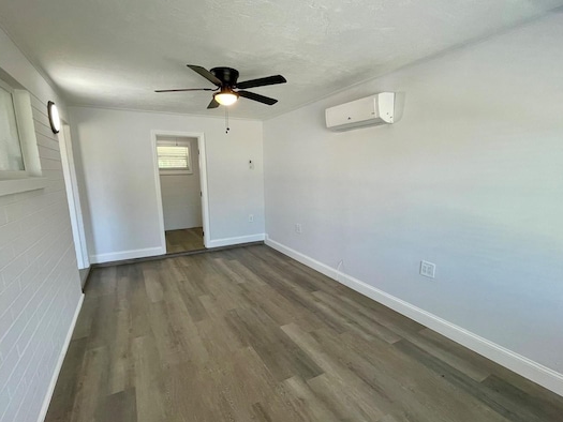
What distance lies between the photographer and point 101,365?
1.95 metres

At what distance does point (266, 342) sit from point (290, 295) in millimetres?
877

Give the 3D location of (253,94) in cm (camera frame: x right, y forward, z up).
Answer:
(-25, 252, 103)

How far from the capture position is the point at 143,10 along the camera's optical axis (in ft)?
5.15

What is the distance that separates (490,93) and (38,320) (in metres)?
3.23

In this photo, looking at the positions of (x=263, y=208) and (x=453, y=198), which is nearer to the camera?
(x=453, y=198)

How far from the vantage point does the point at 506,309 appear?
1.89 meters

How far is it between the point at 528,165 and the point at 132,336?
316cm

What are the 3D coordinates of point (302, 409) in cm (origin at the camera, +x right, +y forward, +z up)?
(13, 158, -117)

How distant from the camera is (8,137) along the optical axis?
5.84ft

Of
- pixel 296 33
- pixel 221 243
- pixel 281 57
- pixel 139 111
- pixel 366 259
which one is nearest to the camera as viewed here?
pixel 296 33

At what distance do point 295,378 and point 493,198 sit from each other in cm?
183

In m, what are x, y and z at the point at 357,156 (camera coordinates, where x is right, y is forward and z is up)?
(0.81, 2.98, 0.57)

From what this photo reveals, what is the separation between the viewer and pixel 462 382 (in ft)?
5.80

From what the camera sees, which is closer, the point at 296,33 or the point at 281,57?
the point at 296,33

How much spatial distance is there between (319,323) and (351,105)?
6.83ft

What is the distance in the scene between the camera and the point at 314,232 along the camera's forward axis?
379 centimetres

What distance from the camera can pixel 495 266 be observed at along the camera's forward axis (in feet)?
6.36

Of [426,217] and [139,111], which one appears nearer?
[426,217]

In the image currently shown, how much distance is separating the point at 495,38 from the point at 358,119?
1.08m

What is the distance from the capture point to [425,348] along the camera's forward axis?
2109mm

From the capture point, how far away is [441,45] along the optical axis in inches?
79.6

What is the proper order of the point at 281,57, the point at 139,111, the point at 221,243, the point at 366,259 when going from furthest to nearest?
the point at 221,243
the point at 139,111
the point at 366,259
the point at 281,57
